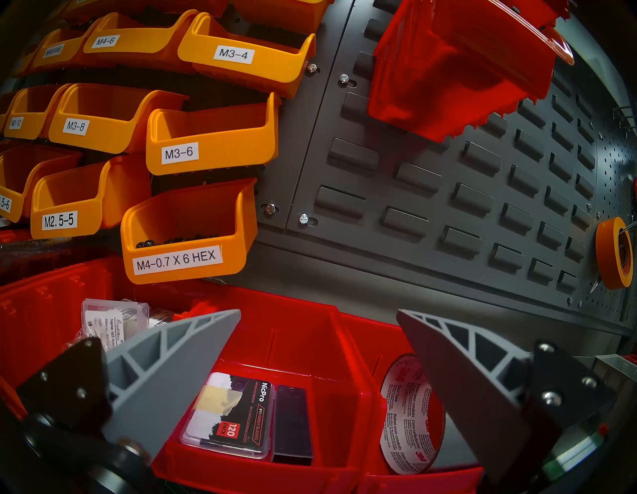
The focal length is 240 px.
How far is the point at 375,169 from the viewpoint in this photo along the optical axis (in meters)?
0.247

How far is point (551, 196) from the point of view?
0.905ft

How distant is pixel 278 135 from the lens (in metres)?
0.232

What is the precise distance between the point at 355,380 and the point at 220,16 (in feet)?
1.117

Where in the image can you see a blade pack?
[229, 413]

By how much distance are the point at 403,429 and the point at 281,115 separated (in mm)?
290

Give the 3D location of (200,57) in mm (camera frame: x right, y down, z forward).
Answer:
(-81, -131, 143)

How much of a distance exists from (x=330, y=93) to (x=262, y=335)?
0.807 feet

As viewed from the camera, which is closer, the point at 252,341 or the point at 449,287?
the point at 252,341

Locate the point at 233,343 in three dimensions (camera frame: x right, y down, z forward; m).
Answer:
(-0.079, 0.089, 0.218)

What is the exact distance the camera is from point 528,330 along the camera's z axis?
334mm

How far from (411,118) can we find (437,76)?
6.7 cm

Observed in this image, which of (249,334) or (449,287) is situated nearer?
(249,334)

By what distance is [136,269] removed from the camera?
0.491 feet

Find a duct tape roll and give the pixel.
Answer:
(410, 413)

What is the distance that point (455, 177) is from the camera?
25.8 cm

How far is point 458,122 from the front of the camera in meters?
0.185

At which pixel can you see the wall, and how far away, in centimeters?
[448, 193], 25.8 centimeters

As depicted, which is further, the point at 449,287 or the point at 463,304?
the point at 463,304

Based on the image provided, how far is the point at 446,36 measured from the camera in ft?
0.326
